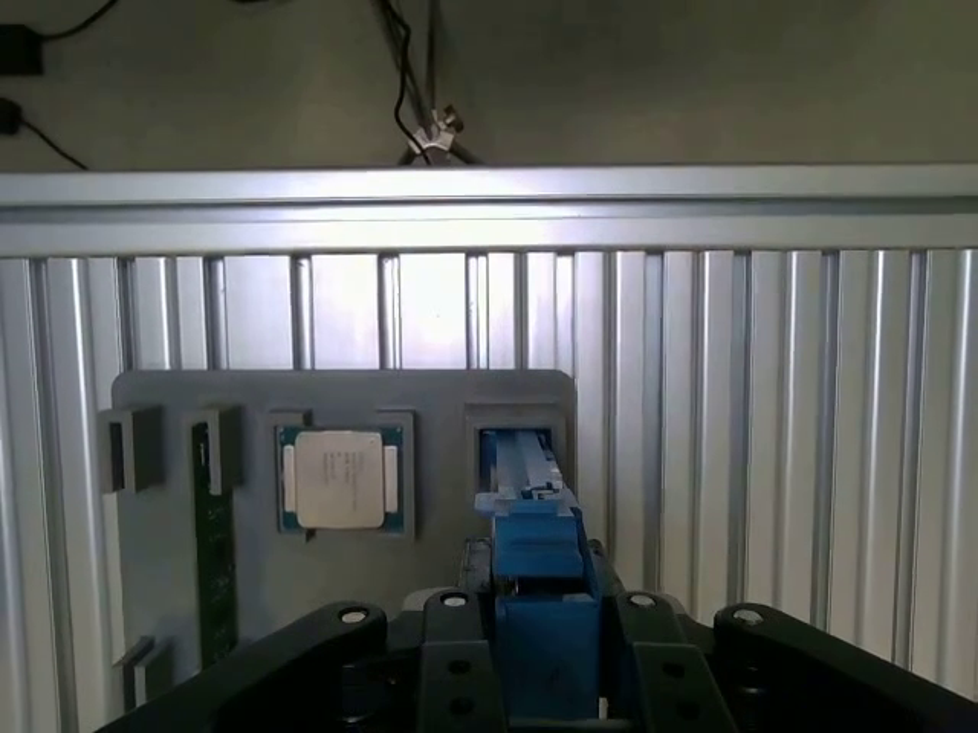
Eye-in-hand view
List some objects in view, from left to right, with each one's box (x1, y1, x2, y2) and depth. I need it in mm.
gray plastic tray: [101, 371, 575, 681]; 273 mm
green RAM module: [191, 421, 238, 669]; 254 mm

